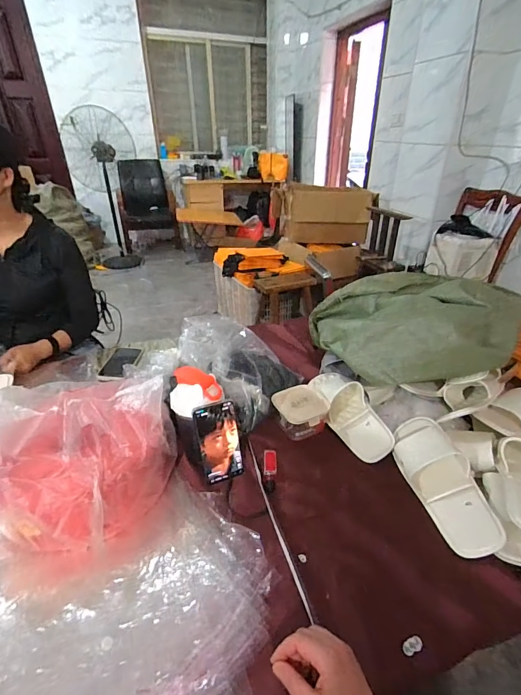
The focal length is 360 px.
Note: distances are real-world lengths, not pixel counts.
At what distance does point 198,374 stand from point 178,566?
30.8cm

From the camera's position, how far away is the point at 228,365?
2.836 ft

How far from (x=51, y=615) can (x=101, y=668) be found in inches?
3.92

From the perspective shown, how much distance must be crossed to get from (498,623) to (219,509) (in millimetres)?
453

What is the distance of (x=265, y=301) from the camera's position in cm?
255.5

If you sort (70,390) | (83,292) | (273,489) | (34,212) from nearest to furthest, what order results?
(273,489), (70,390), (34,212), (83,292)

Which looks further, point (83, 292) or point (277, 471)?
point (83, 292)

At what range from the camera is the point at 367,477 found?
71.0 cm

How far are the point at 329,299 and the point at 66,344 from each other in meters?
0.86

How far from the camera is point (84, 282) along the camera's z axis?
128.7 centimetres

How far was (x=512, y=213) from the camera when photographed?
2.27 metres

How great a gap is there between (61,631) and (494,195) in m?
2.95

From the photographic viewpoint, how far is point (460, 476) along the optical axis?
680 mm

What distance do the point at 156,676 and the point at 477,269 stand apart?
2.68m

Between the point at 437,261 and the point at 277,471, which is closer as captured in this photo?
the point at 277,471

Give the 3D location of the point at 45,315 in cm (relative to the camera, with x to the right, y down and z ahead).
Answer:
(-70.5, -9.9, 123.0)

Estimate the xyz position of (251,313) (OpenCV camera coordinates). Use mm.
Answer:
(-58, -244, 2690)

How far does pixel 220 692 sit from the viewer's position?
15.93 inches

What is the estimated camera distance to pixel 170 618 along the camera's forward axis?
1.493 feet

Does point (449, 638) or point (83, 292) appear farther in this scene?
point (83, 292)

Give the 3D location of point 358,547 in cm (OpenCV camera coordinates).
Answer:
(16.4, 33.7, 58.3)

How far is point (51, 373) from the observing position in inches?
41.57

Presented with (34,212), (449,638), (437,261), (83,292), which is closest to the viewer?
(449,638)
